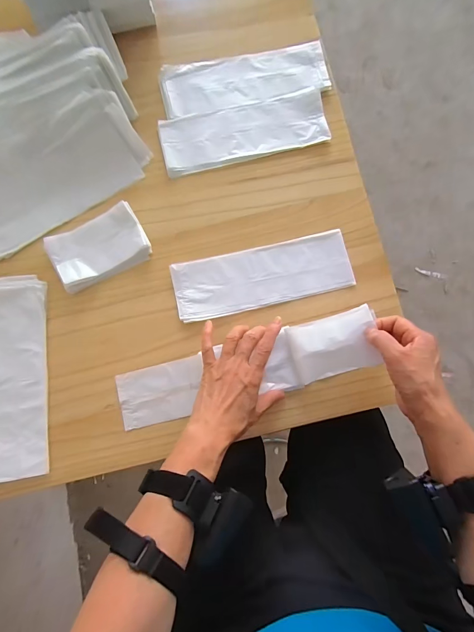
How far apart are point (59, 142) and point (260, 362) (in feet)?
1.304

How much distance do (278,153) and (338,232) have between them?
0.149 metres

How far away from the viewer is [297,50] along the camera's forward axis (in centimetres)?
49.7

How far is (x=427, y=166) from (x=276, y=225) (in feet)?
2.734

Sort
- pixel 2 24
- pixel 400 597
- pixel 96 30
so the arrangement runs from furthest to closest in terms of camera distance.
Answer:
pixel 2 24, pixel 96 30, pixel 400 597

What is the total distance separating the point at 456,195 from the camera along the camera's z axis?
1002 mm

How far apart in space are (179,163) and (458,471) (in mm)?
493

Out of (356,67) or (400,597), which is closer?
(400,597)

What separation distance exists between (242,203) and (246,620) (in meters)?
0.504

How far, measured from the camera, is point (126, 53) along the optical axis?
0.492 m

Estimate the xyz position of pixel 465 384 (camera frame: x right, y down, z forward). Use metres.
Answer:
(0.627, 0.189, 0.888)

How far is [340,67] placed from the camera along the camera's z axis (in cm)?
100.8

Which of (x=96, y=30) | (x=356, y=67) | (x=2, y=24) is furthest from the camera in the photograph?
(x=356, y=67)

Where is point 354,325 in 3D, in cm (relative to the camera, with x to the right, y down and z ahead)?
(14.2, 1.1, 39.1)

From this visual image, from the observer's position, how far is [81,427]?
1.409 ft

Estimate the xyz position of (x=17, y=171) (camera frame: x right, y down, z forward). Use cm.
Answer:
(-29.6, -19.5, 43.7)

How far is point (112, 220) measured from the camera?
451mm

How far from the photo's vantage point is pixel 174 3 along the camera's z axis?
0.503 m

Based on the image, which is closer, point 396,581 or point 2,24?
point 396,581

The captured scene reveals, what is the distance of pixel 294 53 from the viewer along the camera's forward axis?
19.61 inches

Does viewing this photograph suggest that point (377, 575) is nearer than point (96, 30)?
Yes

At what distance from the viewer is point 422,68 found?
1.080 meters

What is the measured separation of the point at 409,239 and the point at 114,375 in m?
0.874
